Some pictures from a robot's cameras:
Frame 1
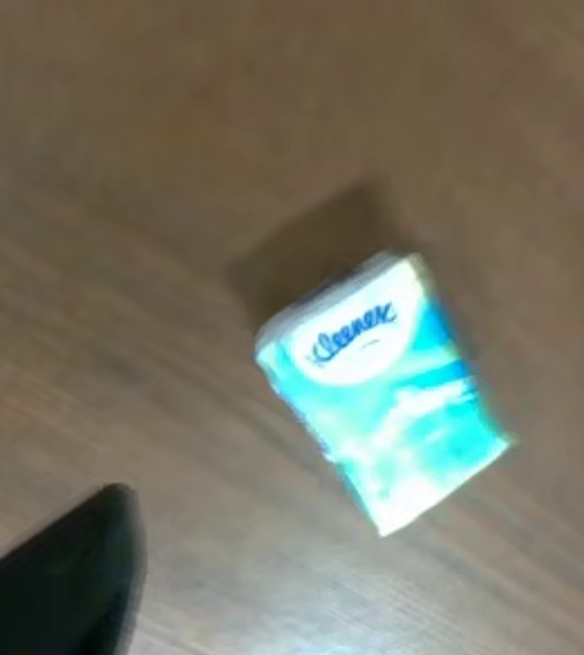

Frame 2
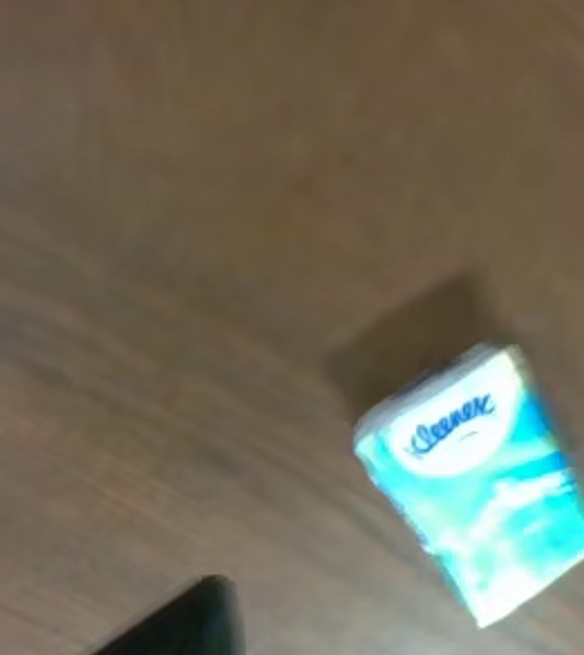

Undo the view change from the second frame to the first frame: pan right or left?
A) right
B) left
B)
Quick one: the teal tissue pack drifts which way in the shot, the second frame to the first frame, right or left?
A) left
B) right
A)
